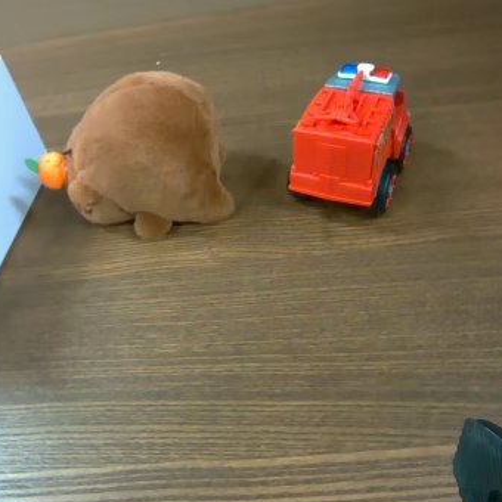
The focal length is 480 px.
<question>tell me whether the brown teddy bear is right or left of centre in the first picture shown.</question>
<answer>left</answer>
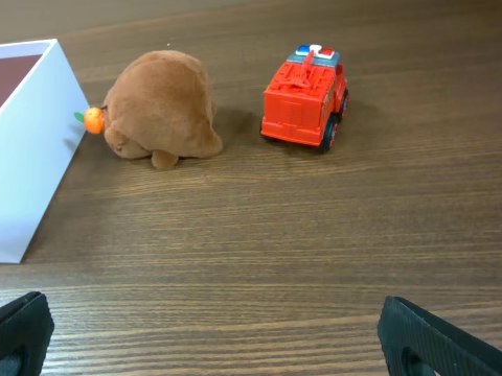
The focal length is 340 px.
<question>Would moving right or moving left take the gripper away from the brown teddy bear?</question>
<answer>right</answer>
